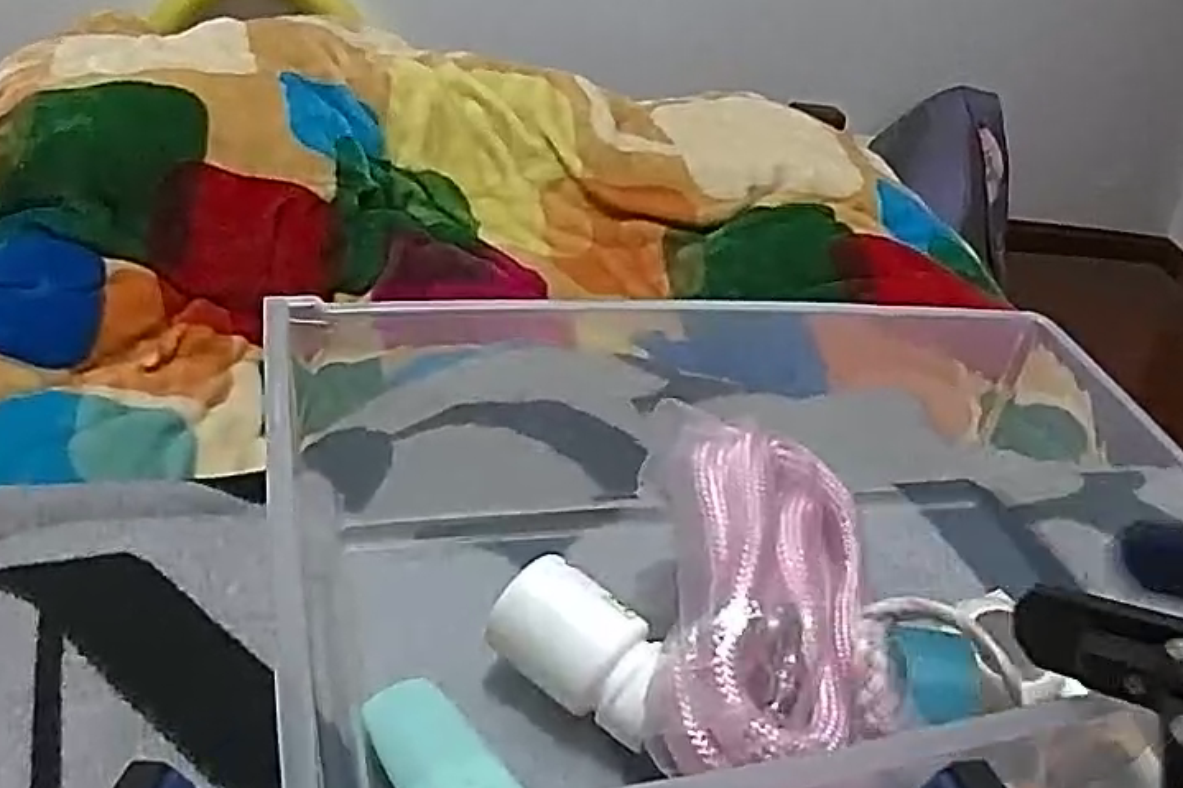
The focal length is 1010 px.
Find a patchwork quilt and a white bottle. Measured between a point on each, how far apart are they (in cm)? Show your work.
Patchwork quilt: pixel (316, 213), depth ≈ 68.6 cm
White bottle: pixel (570, 627), depth ≈ 23.9 cm
Offset in the image plane ≈ 29.5 cm
Depth offset = 68.6 − 23.9 = 44.7 cm
Total distance = √(offset in the image plane² + depth offset²) = √(29.5² + 44.7²) = 53.6 cm
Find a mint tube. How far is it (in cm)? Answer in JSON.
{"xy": [436, 747], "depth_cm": 22.4}
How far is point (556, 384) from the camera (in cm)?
28.5
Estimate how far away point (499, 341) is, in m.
0.272
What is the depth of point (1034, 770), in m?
0.189
